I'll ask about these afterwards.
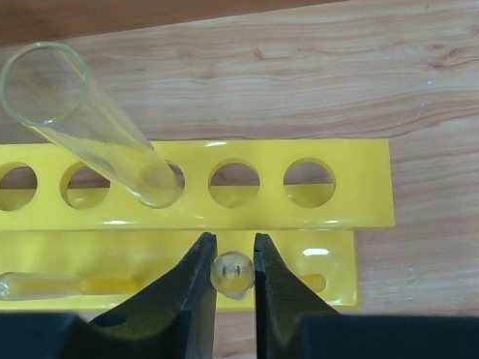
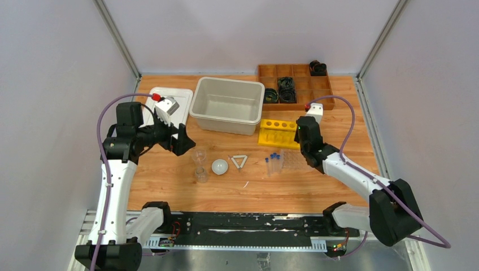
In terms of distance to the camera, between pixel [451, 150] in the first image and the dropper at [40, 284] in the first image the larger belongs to pixel [451, 150] in the first image.
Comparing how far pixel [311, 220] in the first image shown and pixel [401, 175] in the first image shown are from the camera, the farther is pixel [401, 175] in the first image shown.
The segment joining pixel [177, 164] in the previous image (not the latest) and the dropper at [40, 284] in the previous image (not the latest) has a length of 8 centimeters.
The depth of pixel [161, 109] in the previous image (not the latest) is 29 centimeters.
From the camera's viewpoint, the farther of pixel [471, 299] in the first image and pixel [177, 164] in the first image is pixel [471, 299] in the first image.
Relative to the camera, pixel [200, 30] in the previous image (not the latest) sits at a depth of 30 centimeters.
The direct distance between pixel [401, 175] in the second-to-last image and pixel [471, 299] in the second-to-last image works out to 9 centimeters.
